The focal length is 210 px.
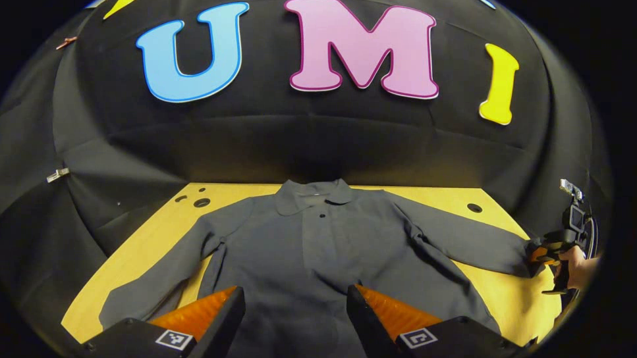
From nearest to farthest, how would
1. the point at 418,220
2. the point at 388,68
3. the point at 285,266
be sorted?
the point at 285,266, the point at 388,68, the point at 418,220

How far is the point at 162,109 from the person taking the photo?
17.89 inches

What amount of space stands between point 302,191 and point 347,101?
308 mm

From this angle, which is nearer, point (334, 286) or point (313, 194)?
point (334, 286)

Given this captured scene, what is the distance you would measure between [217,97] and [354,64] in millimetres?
337

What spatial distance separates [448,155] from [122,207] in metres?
1.140

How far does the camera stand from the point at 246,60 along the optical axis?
0.393 meters

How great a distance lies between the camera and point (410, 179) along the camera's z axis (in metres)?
0.612

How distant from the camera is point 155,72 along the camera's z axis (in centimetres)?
37.4

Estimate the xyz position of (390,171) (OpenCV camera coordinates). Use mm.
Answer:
(212, -28, 597)

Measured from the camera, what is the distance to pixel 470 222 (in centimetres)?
43.2

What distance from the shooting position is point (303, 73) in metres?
0.413

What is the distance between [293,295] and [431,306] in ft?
0.740

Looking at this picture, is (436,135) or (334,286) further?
(436,135)

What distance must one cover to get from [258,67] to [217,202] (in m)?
0.442

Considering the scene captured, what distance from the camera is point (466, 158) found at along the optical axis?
1.756 feet

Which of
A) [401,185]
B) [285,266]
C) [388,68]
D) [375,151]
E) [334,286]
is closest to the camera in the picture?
[334,286]

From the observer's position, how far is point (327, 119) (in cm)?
49.2

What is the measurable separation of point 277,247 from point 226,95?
423 millimetres

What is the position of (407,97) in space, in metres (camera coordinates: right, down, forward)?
(0.214, -0.220, 0.436)

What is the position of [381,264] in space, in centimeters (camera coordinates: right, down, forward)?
(11.9, 17.4, 34.7)

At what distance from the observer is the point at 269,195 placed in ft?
1.945

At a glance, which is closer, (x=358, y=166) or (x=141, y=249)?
(x=141, y=249)
